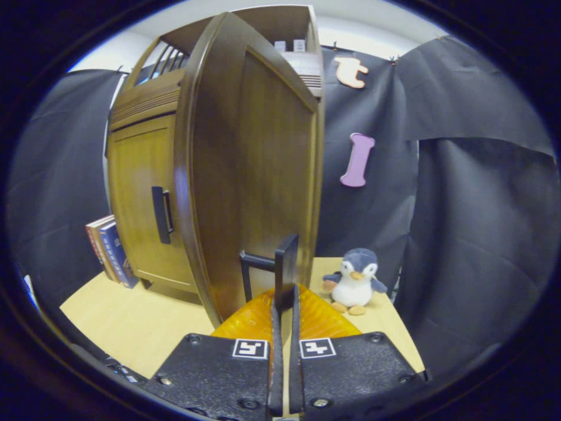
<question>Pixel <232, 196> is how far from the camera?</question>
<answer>about 12.9cm</answer>
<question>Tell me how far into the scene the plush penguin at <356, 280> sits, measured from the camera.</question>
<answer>about 44.8cm</answer>
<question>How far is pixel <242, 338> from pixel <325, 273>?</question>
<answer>about 65.8cm</answer>
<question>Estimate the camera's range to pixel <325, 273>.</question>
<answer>about 66.7cm</answer>
